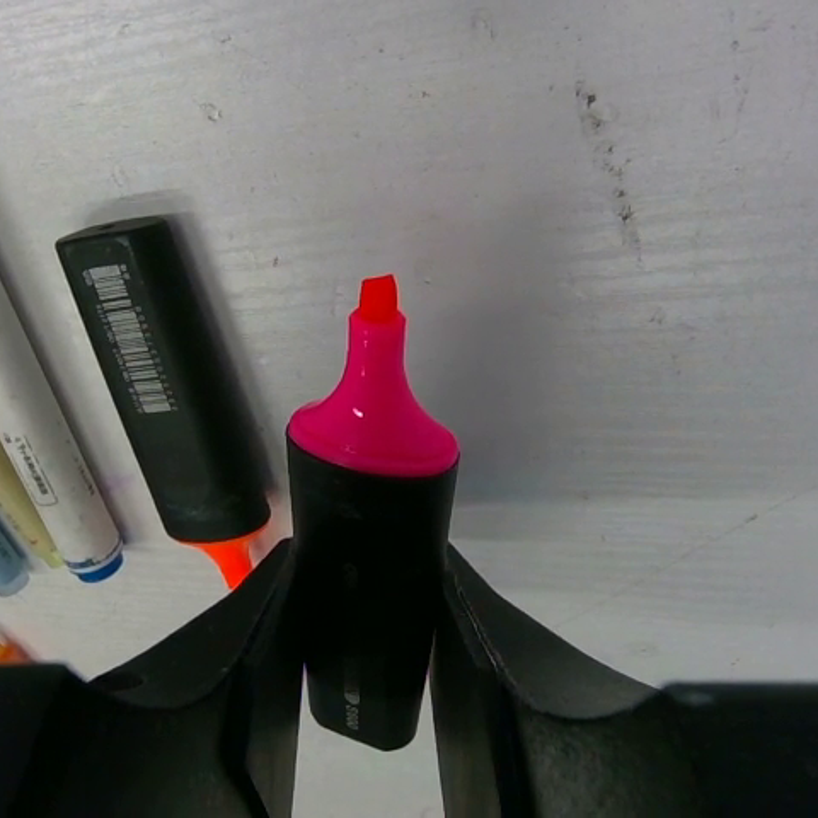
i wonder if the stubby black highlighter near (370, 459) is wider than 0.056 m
Nope
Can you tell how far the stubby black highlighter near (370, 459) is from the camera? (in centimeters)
9.6 cm
